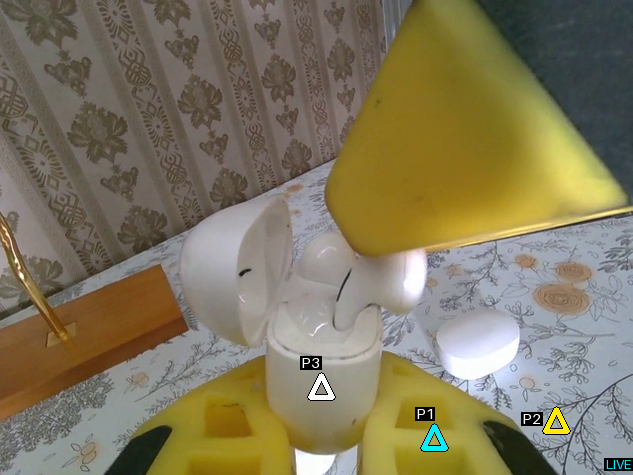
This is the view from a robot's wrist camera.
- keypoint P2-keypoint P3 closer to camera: keypoint P3
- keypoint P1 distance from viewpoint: 6 centimeters
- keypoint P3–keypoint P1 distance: 2 centimeters
